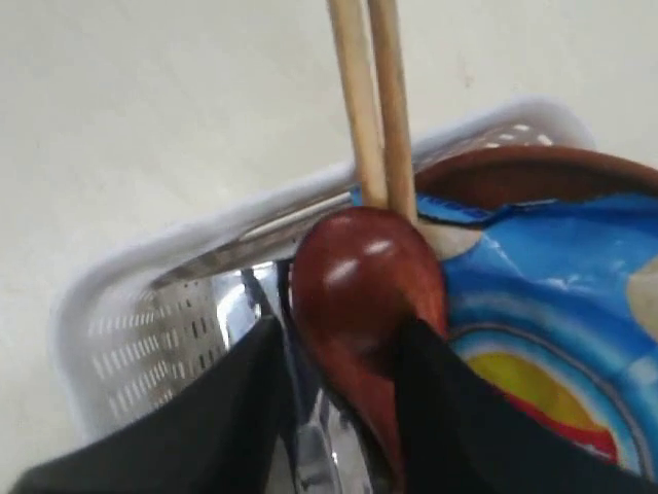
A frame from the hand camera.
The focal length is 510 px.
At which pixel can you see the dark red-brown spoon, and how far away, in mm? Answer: 366,289, 117 millimeters
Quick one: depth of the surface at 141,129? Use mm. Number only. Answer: 203
